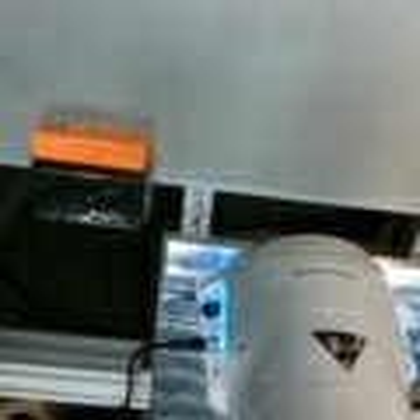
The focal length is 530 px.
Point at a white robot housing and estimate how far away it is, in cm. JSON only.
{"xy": [309, 341], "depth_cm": 34.6}
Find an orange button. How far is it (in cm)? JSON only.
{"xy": [89, 145], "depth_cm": 27.1}
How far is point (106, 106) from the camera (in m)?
0.275
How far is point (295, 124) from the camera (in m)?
0.276
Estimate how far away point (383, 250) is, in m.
0.454
